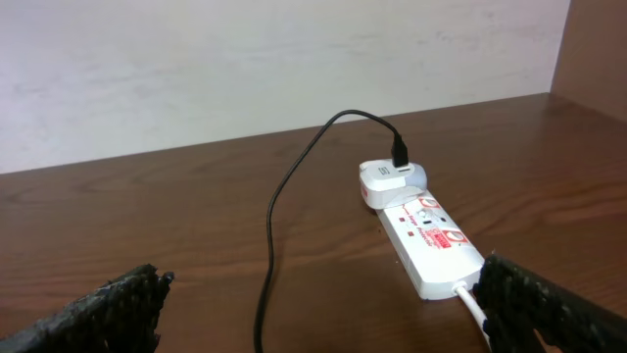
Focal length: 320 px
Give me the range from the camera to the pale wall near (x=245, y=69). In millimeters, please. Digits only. 557
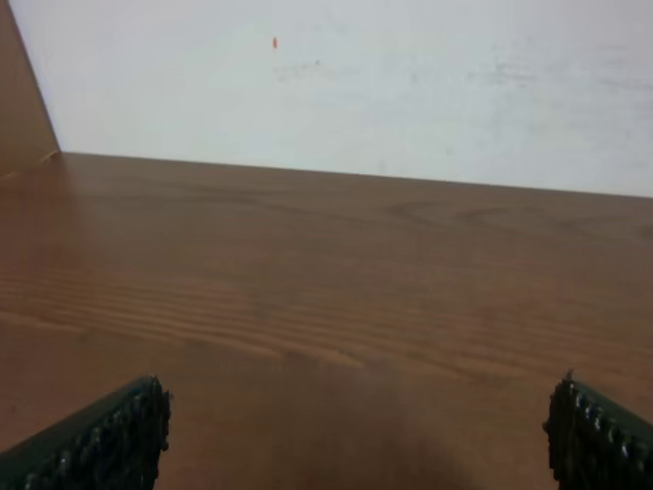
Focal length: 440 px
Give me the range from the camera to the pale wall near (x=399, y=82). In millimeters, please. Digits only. 542
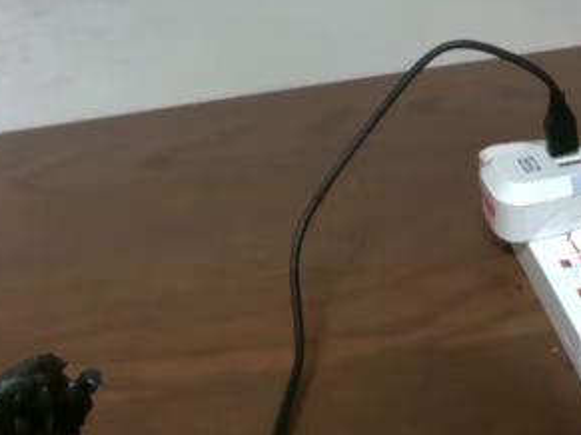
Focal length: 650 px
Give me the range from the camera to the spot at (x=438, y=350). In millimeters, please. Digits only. 322
